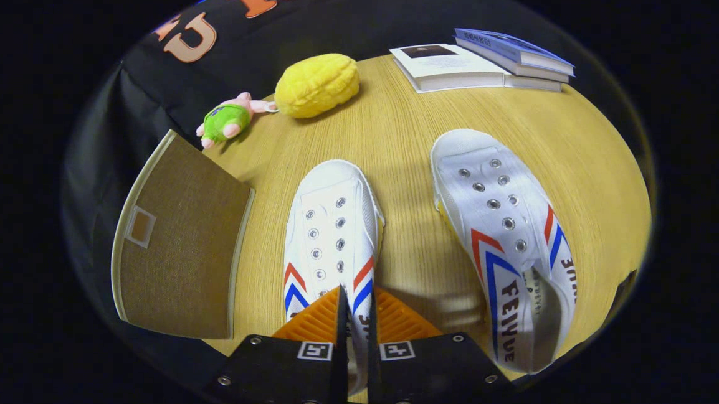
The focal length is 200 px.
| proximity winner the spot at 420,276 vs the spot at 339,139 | the spot at 420,276 |
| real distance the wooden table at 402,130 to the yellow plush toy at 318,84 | 146 mm |
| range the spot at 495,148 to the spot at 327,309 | 183 mm |
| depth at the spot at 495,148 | 136 mm |
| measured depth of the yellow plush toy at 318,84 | 248 mm |
